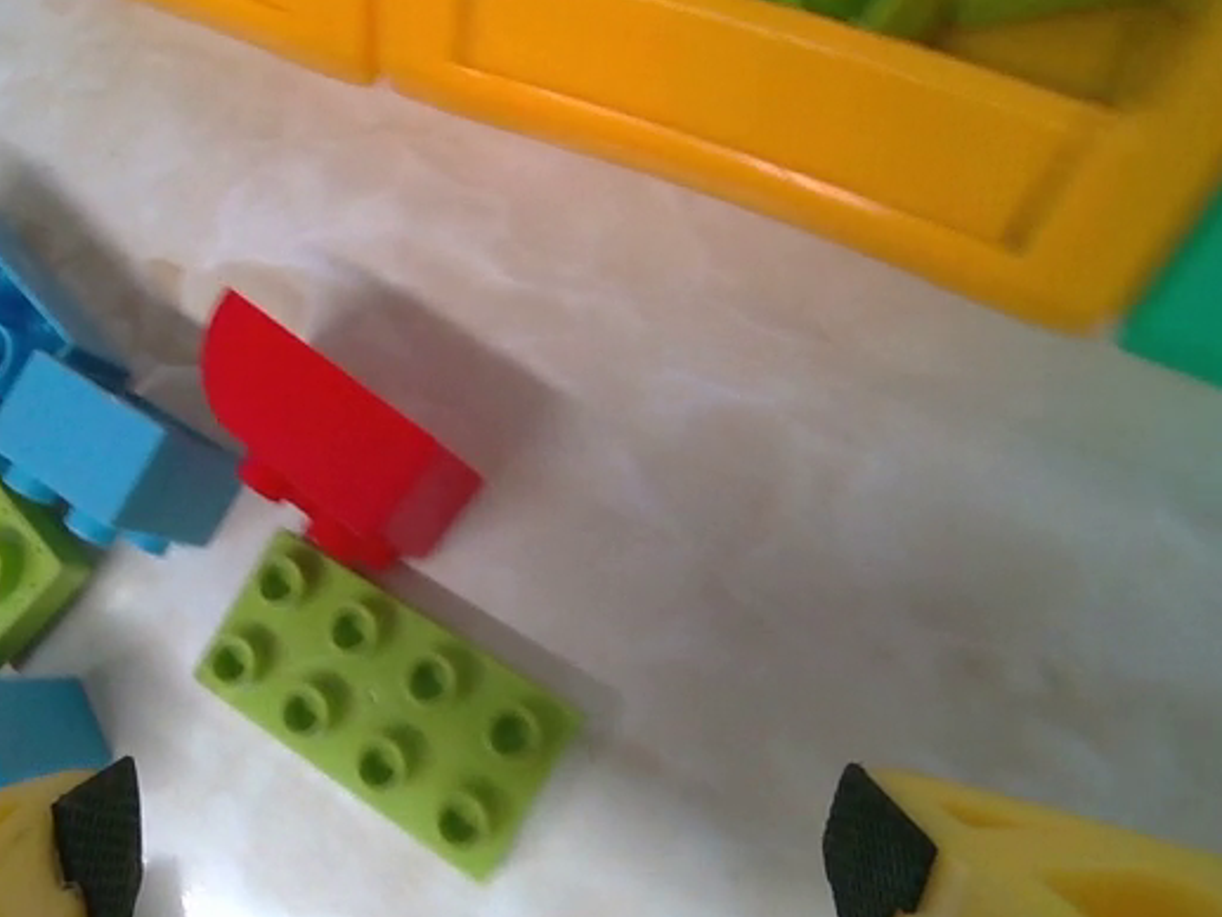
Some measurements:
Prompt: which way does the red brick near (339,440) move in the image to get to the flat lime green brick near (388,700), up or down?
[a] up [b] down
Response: b

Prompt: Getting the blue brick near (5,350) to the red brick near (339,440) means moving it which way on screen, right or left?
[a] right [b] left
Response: a

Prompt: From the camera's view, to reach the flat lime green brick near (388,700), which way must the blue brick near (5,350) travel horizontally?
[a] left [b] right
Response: b

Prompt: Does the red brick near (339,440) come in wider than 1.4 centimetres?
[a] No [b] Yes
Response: b

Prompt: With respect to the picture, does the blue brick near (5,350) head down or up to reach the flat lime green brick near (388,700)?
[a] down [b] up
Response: a

